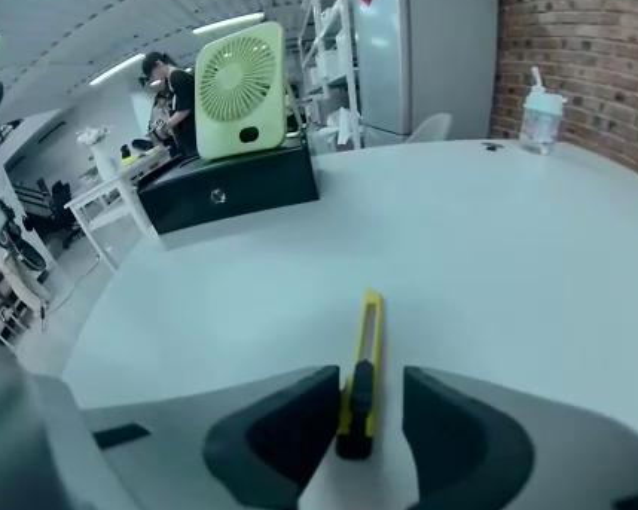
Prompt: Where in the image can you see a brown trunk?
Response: Not visible

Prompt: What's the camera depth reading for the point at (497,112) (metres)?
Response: 0.838 m

